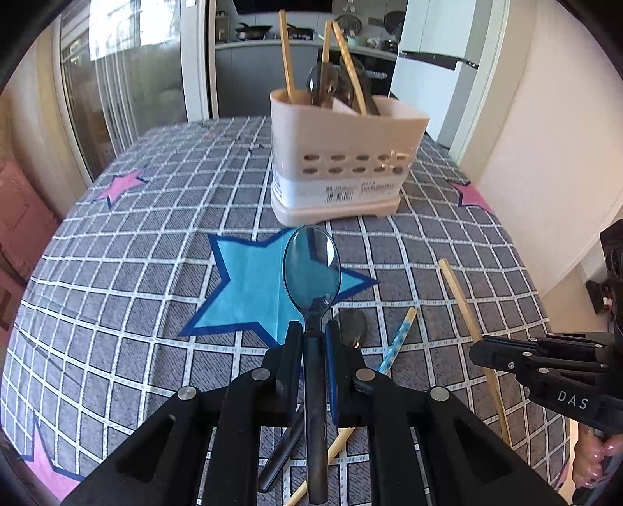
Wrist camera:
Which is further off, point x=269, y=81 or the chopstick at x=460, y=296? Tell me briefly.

The farther one is point x=269, y=81.

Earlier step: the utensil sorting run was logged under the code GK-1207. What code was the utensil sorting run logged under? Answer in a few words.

GK-1207

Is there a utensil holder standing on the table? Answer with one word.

Yes

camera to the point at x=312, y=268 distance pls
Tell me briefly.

5.4 inches.

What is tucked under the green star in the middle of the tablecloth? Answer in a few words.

The star is blue, not green, and nothing is visible under it.

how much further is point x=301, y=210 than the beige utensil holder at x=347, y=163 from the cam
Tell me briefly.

Approximately 1.4 inches.

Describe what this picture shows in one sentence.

A black gripper holds a smoky translucent spoon above a grey gridded tablecloth with star shapes, where chopsticks and another spoon lie in front of a pale utensil holder.

